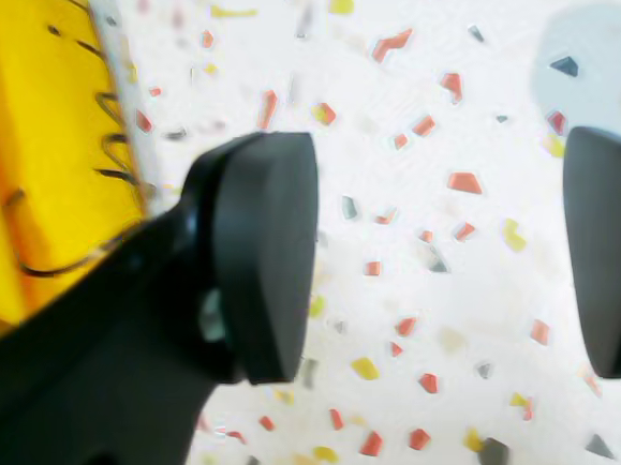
Question: What is the depth value of the spot at pixel (80, 218) (mm)? Answer in a sentence.
Answer: That's 306 mm.

Question: What is the depth value of the spot at pixel (390, 57) (mm)? Answer in a sentence.
Answer: That's 228 mm.

Question: What is the depth value of the spot at pixel (109, 174) (mm)? Answer in a sentence.
Answer: That's 316 mm.

